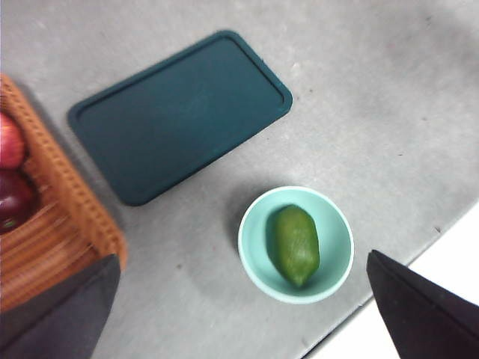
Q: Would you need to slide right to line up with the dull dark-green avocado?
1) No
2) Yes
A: 2)
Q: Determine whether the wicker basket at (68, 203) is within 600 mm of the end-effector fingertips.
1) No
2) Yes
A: 2)
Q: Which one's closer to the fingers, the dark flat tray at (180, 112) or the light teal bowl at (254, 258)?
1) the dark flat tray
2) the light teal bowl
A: 2)
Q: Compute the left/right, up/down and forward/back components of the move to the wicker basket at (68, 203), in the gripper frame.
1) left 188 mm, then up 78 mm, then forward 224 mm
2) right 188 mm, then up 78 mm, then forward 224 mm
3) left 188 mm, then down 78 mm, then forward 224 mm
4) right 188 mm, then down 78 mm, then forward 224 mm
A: 3)
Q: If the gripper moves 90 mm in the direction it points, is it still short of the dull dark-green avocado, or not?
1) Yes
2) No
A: 1)
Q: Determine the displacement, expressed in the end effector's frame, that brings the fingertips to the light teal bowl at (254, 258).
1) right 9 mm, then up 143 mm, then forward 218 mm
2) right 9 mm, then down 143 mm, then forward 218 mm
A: 2)
